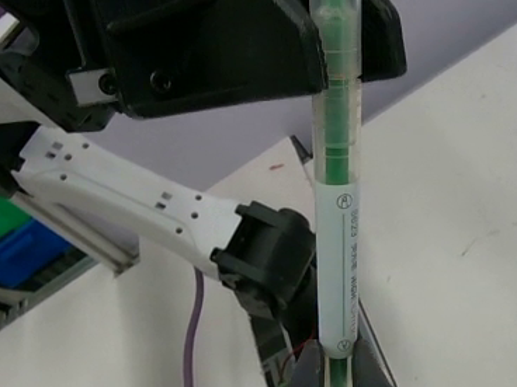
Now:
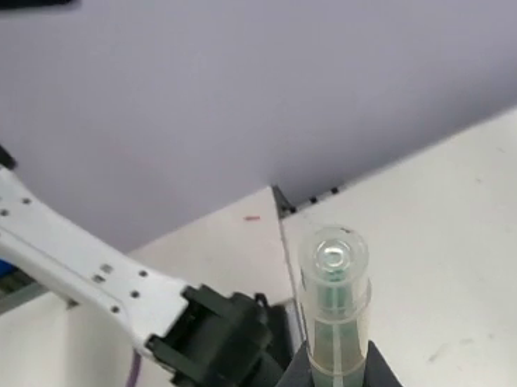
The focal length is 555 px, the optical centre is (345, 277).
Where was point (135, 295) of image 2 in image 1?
[195, 216]
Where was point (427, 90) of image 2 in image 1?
[424, 23]
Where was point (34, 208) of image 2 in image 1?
[95, 151]
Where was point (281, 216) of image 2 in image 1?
[303, 161]
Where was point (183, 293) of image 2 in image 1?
[236, 210]
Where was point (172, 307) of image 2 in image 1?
[228, 223]
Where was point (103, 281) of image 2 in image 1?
[164, 207]
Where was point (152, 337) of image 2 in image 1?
[214, 250]
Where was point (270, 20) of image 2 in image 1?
out of view
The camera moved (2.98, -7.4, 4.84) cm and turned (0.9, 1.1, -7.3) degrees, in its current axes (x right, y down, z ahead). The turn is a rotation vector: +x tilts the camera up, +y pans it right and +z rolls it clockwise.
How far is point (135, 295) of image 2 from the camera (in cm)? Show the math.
In image 1: (195, 216)
Lens distortion: small
Without the rotation = (195, 216) rotated by (-0.9, -1.1, 7.3) degrees = (192, 205)
Parallax in y = 205 - 295 = -90 px
Pixels from centre = 205 - 277 = -72 px
Depth = (focal length × move down - pixels from centre × move ahead) / parallax = (555 × (-7.4) - (-72) × 4.84) / (-90) = (-4107 - (-348.48)) / (-90) = -3758.52 / (-90) = 41.8 cm
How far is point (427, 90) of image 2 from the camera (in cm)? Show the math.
In image 1: (424, 23)
Lens distortion: small
Without the rotation = (424, 23) rotated by (-0.9, -1.1, 7.3) degrees = (443, 45)
Parallax in y = 45 - 90 = -45 px
Pixels from centre = 45 - 277 = -232 px
Depth = (focal length × move down - pixels from centre × move ahead) / parallax = (555 × (-7.4) - (-232) × 4.84) / (-45) = (-4107 - (-1122.88)) / (-45) = -2984.12 / (-45) = 66.3 cm
